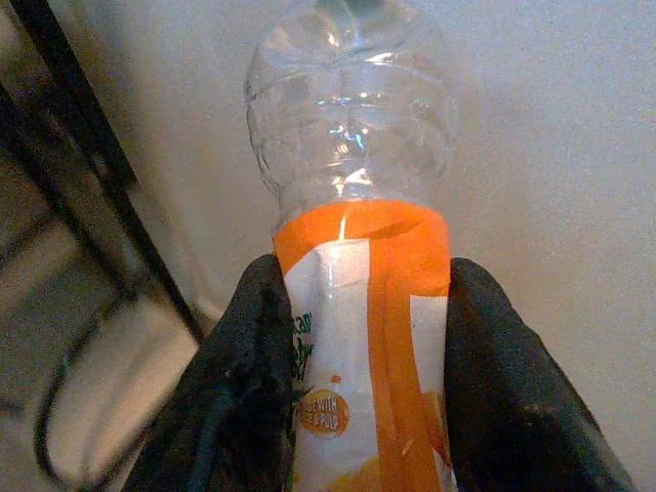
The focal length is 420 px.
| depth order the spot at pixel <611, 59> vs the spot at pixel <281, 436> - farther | the spot at pixel <611, 59> |
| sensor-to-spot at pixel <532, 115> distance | 19 cm |
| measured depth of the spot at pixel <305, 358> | 7 cm |
